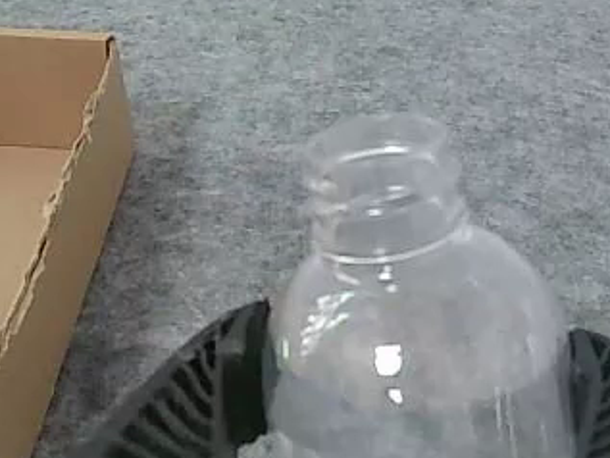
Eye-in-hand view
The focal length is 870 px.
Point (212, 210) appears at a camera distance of 32 cm.
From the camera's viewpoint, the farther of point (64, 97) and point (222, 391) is point (64, 97).
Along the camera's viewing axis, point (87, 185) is 29 cm out.
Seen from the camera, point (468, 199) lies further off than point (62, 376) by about 5 cm.
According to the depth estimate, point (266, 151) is 35 cm from the camera.
